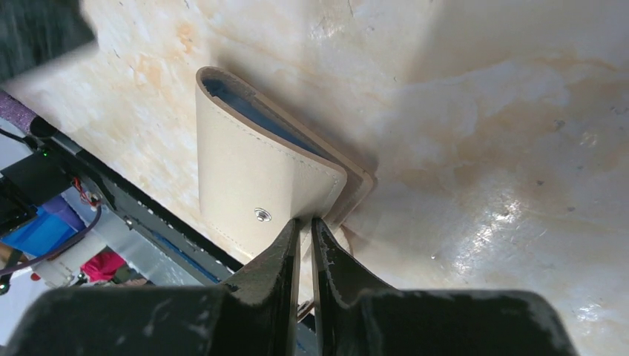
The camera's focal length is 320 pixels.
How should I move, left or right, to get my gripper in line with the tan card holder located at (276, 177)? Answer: left
